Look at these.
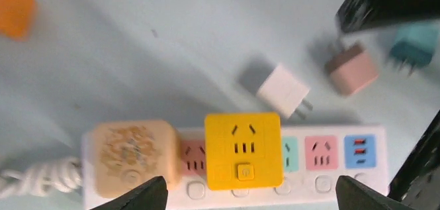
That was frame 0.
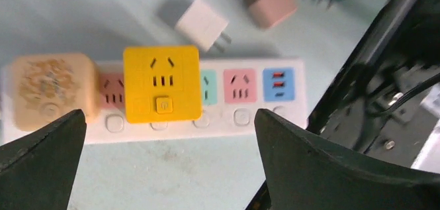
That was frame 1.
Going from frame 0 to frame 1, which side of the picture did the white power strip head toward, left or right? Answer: left
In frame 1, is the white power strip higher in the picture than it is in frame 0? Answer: yes
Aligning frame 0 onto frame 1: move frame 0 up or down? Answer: up
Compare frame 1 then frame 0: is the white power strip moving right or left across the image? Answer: right
